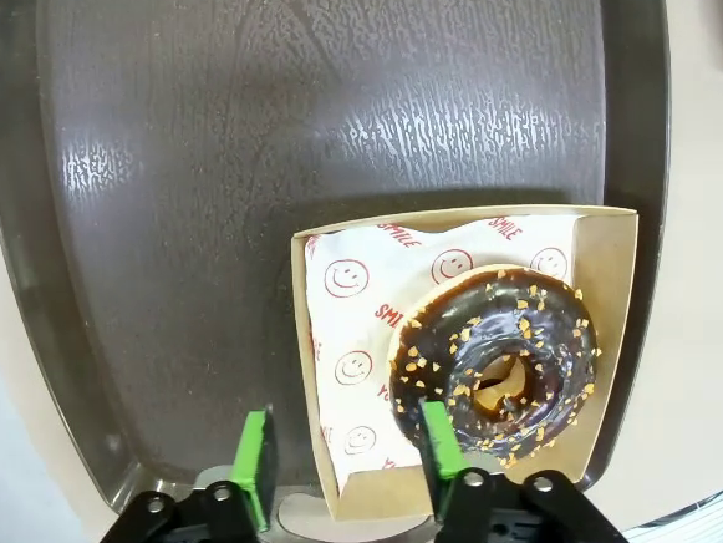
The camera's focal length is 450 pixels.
Nearer to camera: the point at column 611, row 209, or the point at column 224, row 334?
Answer:
the point at column 611, row 209
In terms of distance from the camera, does the point at column 153, row 422 exceed the boxed chocolate donut @ column 495, row 363? (Y/N)
Answer:
Y
Camera distance of the point at column 285, row 399 in cm?
Answer:
about 21.5 centimetres
Where along the depth axis is the point at column 473, row 169, counting from the camera in cm?
Answer:
about 18.1 centimetres
Compute the depth of the point at column 194, row 146 in camera coordinates. In cm, please.
Answer:
about 17.2 centimetres
